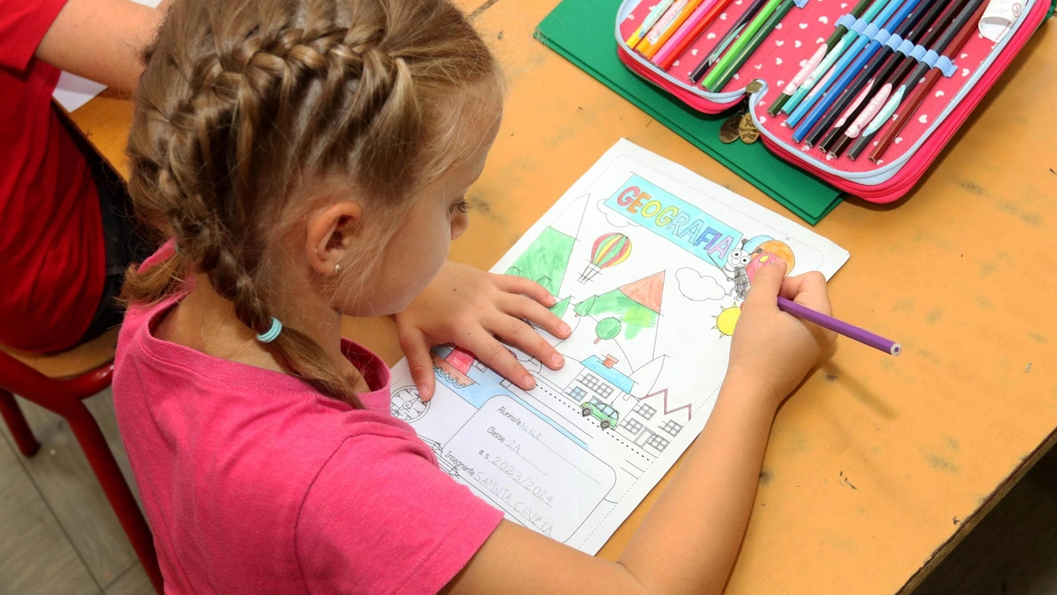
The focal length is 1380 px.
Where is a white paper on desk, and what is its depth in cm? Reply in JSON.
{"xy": [616, 354], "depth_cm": 98.2}
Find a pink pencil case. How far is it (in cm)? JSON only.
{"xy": [827, 15], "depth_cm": 107.3}
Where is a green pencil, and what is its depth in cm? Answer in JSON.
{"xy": [767, 13], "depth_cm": 108.4}
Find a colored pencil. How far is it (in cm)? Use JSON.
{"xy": [914, 63], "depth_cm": 102.3}
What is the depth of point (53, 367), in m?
1.26
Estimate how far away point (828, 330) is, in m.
0.96
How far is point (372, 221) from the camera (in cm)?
86.5
